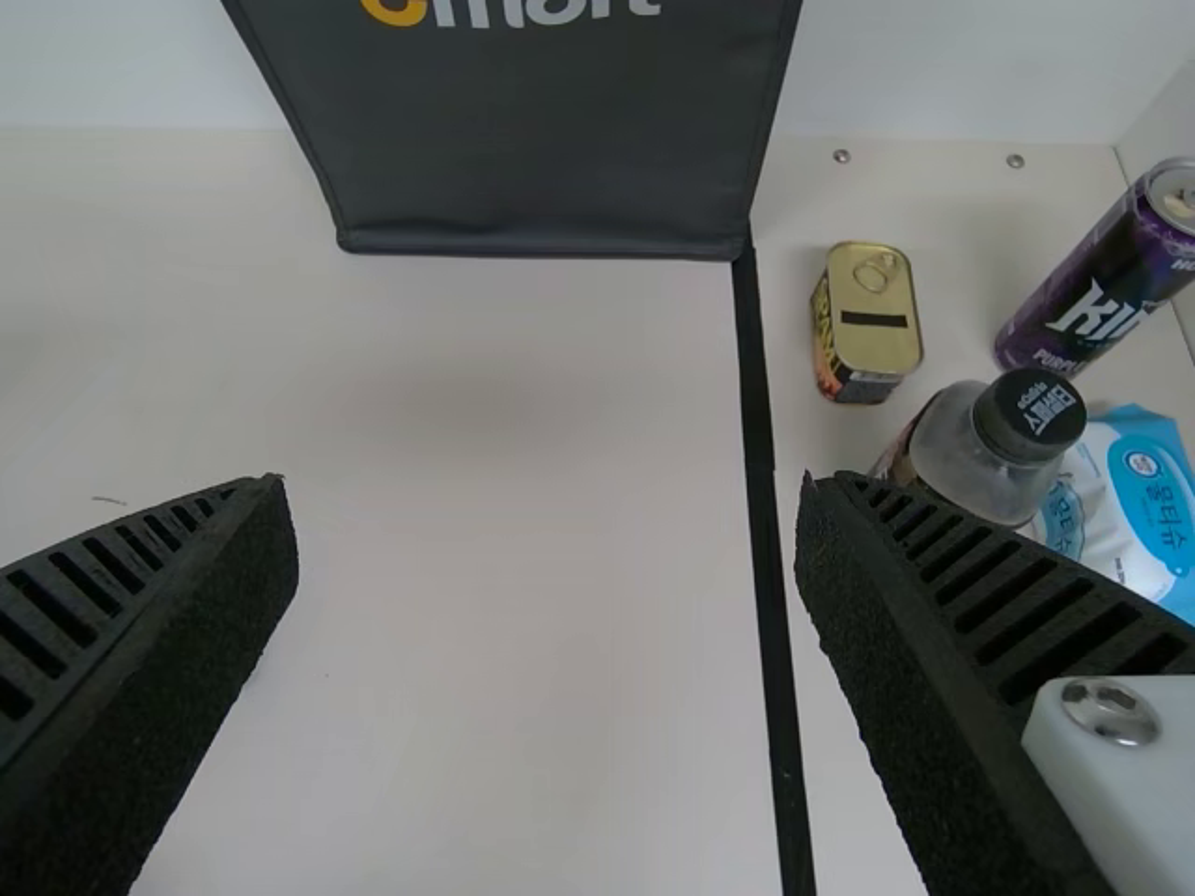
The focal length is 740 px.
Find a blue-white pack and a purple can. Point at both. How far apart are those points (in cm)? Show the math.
Blue-white pack: at (1117, 512), depth ≈ 41.4 cm
Purple can: at (1134, 260), depth ≈ 39.4 cm
Gap in the image plane ≈ 13.9 cm
Depth gap = 41.4 − 39.4 = 2.0 cm
Straight-line distance = √(gap in the image plane² + depth gap²) = √(13.9² + 2.0²) = 14.0 cm
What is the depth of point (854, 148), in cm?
59.5
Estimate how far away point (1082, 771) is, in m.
0.057
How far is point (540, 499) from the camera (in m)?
0.464
